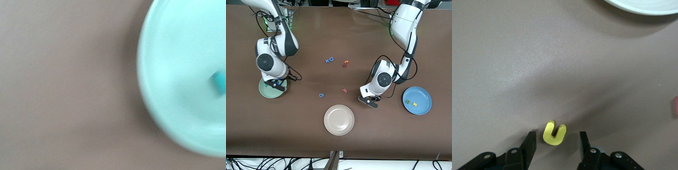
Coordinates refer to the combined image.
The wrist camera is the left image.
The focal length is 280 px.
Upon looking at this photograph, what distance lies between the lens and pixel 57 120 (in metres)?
0.279

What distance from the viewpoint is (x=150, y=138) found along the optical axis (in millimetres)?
290

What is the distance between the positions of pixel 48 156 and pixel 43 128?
3.1 cm

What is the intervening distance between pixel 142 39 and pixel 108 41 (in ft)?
0.131

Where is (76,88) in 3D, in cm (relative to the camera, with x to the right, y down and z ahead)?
(-3.5, 0.4, 27.3)

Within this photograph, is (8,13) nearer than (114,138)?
Yes

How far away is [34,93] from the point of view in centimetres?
27.1

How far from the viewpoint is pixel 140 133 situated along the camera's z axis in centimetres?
28.7

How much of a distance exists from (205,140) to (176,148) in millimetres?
35

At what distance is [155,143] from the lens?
0.291m

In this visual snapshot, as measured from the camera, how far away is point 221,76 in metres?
0.271

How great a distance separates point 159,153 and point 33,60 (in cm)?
16.2

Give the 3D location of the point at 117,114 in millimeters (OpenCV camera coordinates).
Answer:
(5, 31, 281)

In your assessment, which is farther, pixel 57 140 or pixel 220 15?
pixel 57 140

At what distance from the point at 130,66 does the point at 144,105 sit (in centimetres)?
4.3

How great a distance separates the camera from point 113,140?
287 millimetres

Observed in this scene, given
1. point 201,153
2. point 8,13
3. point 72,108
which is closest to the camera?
point 8,13

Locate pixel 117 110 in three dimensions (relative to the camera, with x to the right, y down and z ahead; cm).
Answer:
(0.5, 2.7, 28.0)

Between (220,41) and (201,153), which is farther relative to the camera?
(201,153)

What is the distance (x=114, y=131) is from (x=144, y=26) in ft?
0.369

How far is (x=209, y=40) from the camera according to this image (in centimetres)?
26.6

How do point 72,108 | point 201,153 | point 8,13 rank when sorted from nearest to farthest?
point 8,13 → point 72,108 → point 201,153

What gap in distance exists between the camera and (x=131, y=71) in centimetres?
27.2
